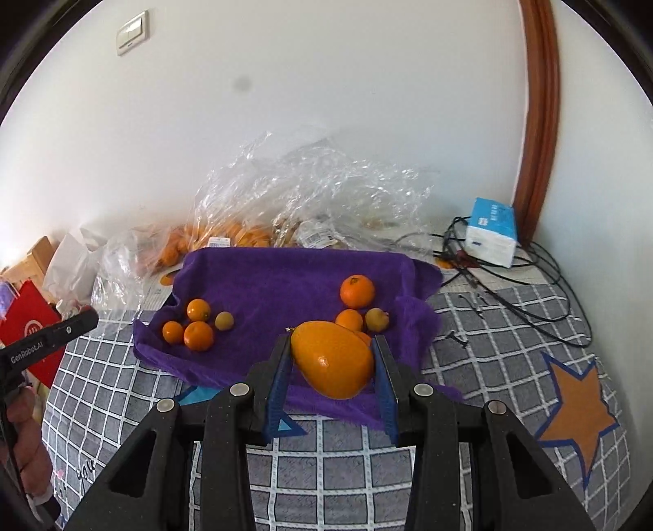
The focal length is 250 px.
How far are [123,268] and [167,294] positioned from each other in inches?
4.42

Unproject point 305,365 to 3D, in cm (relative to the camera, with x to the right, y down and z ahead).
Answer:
(-1.1, 3.7, 10.3)

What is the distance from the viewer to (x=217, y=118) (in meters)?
0.358

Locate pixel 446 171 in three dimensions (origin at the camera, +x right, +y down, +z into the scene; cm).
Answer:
(22.6, -21.0, 42.5)

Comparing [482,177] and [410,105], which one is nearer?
[410,105]

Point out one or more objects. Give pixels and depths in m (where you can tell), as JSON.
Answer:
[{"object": "blue-white box", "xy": [492, 231], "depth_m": 0.332}, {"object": "large orange mango", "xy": [333, 364], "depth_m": 0.098}, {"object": "red box", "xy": [26, 310]}]

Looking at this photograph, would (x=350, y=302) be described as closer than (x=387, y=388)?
No

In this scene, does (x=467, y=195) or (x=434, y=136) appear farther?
(x=467, y=195)

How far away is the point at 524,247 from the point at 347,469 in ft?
1.645

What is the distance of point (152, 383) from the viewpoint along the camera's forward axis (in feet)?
0.796

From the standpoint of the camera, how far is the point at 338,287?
0.341 meters

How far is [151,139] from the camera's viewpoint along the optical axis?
362 millimetres

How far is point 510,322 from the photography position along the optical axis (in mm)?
273

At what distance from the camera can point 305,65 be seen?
307mm

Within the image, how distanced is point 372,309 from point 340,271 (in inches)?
2.96

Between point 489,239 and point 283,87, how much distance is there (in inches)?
16.71

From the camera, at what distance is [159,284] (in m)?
0.385

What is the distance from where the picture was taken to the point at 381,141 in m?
0.396
